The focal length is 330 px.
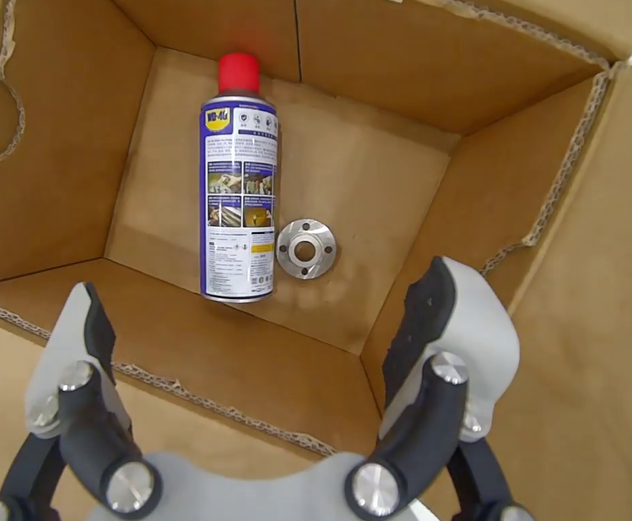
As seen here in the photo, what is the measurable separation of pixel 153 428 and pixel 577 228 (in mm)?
236

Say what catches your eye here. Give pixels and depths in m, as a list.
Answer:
- spray can (239, 192): 0.245 m
- metal flange (307, 251): 0.310 m

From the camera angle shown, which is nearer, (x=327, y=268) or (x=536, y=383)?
(x=536, y=383)

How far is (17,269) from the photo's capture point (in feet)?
0.680

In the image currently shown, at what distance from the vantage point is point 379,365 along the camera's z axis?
0.913ft

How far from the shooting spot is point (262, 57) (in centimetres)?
25.2

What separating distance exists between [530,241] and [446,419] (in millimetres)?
124

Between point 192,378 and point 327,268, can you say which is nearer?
point 192,378

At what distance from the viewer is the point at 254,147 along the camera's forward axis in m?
0.243

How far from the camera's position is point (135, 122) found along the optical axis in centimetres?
28.7

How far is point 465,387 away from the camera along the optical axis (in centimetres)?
7.9

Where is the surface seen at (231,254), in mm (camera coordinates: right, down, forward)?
(-69, -5, 252)

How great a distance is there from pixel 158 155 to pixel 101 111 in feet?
0.211

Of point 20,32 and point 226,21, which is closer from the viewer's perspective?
point 20,32

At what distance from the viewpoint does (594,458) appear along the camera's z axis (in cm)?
13.8

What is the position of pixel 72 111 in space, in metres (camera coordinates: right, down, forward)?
(-0.180, -0.111, 0.211)

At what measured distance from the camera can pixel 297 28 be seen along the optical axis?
0.196m

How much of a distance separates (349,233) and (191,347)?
0.570 feet
